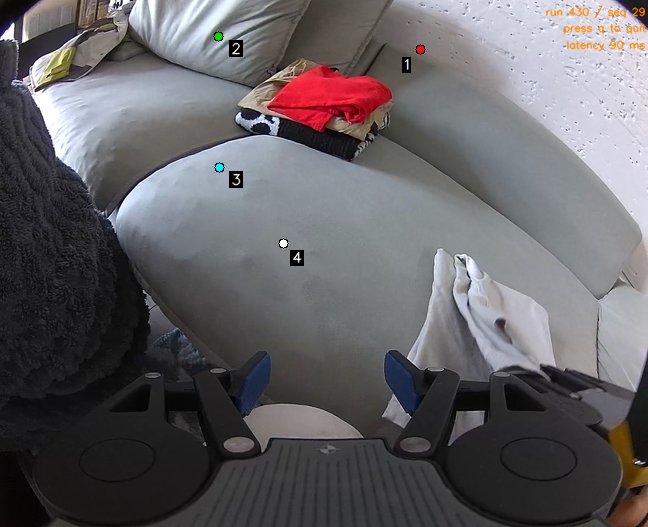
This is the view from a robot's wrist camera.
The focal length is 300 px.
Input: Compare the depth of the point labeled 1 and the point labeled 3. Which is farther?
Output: The point labeled 1
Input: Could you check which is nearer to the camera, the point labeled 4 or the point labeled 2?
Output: The point labeled 4
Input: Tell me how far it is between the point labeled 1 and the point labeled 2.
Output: About 0.562 metres
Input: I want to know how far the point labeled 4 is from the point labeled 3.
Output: About 0.171 metres
